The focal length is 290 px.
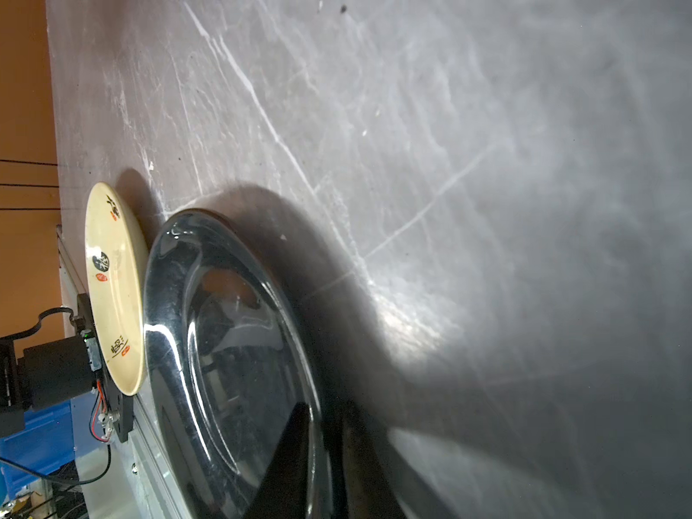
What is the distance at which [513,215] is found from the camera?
0.210ft

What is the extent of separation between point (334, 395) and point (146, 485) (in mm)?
297

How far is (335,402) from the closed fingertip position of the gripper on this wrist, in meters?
0.008

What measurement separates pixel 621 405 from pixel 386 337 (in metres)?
0.048

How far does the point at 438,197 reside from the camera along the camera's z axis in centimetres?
7.3

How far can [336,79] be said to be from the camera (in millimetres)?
86

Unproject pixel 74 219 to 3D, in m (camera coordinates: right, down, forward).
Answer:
(-0.373, -0.052, 0.371)

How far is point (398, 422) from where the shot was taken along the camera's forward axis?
0.287ft

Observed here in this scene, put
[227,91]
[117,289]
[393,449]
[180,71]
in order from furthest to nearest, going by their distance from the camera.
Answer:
[117,289], [180,71], [227,91], [393,449]

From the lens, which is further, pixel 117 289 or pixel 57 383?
pixel 57 383

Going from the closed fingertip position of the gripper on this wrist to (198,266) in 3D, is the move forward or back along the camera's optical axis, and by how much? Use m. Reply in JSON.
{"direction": "forward", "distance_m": 0.042}

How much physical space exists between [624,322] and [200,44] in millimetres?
173

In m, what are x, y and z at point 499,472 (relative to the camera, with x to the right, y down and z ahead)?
(0.035, 0.046, 0.072)

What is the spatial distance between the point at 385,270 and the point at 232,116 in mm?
92

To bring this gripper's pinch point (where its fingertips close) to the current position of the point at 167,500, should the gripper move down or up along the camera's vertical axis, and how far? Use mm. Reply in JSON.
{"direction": "down", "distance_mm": 142}

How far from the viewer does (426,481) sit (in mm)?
84

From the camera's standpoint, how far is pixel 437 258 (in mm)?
75

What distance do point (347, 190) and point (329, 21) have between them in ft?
0.156

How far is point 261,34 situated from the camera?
0.341 ft

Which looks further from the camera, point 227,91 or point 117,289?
point 117,289

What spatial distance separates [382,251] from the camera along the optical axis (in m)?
0.084

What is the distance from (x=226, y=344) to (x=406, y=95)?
120mm

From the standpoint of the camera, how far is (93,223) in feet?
0.803

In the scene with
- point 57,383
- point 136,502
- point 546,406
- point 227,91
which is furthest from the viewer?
point 136,502

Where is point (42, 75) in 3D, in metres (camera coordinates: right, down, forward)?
(-0.440, -0.250, 0.381)

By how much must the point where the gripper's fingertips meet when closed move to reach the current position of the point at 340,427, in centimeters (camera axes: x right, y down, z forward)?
(0.6, 0.4, 0.2)
